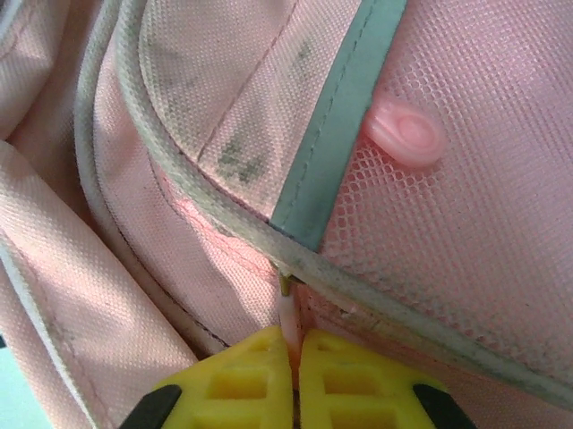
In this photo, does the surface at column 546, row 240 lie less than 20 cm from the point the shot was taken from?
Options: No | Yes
Yes
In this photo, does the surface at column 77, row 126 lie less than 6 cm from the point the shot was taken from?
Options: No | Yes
No
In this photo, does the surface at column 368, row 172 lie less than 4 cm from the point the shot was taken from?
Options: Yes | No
No
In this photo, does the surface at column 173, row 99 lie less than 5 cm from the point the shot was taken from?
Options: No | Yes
No
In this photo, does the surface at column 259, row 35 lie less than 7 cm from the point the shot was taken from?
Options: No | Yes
No
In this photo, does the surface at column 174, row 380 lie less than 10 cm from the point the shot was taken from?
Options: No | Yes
Yes
